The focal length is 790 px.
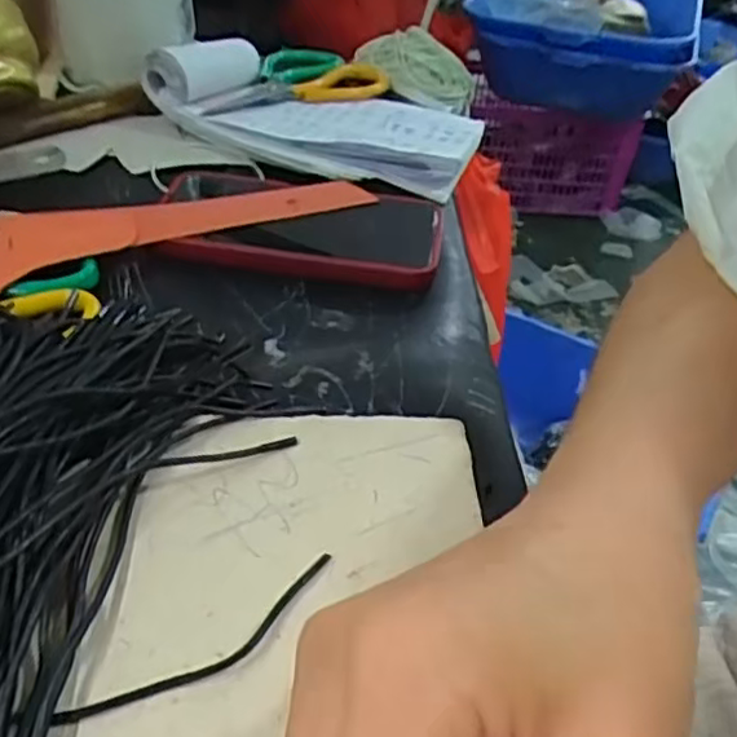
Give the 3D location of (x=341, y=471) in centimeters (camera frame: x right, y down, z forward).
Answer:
(-1.0, 3.9, 29.8)

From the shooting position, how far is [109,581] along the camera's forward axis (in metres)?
0.253

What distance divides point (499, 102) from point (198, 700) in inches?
82.07

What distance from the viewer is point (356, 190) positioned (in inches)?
19.13

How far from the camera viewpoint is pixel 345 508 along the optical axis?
28.3cm

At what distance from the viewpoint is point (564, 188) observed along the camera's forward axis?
2335mm

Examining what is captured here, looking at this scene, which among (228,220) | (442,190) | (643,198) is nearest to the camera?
(228,220)

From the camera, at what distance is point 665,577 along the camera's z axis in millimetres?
158

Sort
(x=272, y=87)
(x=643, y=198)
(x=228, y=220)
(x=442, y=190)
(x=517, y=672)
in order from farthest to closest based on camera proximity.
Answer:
(x=643, y=198) → (x=272, y=87) → (x=442, y=190) → (x=228, y=220) → (x=517, y=672)

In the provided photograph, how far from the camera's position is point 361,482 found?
294mm

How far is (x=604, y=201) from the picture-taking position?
2444 mm

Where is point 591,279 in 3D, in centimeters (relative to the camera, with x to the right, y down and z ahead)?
(56.2, -22.3, 198.7)

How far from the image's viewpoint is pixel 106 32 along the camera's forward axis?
577 mm

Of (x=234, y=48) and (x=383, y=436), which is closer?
(x=383, y=436)

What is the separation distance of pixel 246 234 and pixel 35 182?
0.466ft

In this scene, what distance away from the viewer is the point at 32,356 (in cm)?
29.0

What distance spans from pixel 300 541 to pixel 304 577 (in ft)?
0.049

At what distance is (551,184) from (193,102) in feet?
6.235

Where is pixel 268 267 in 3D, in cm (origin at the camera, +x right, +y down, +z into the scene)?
(-5.6, -5.6, 43.7)

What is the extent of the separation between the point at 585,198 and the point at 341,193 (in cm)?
207.9

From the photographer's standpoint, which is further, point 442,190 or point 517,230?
point 517,230

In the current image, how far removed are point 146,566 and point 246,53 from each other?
484 mm

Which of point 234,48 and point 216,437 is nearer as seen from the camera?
point 216,437
